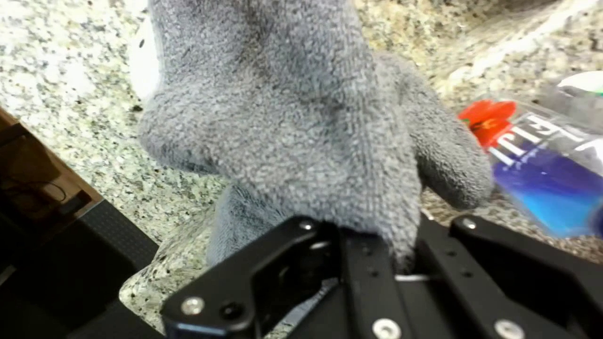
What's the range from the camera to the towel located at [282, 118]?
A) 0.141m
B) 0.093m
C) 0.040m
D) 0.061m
A)
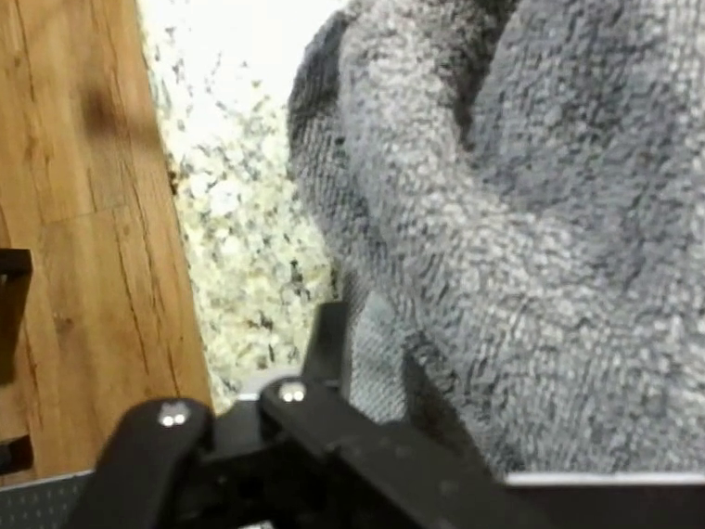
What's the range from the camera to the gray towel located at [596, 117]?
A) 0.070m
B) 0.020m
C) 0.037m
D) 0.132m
D)
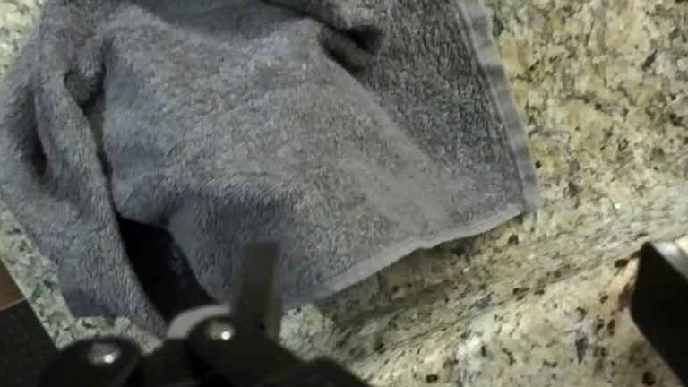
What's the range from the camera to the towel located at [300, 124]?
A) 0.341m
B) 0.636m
A)
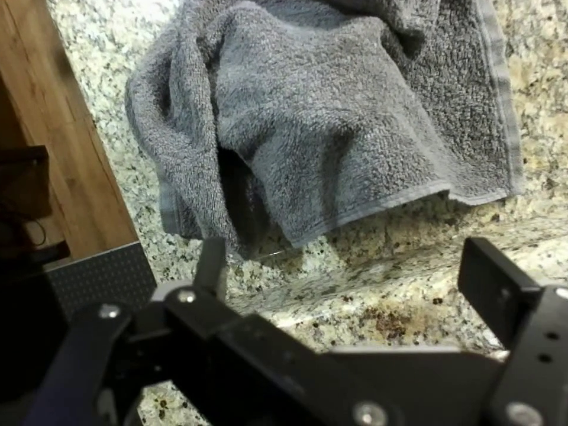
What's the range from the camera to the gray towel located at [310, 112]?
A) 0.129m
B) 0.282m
B)
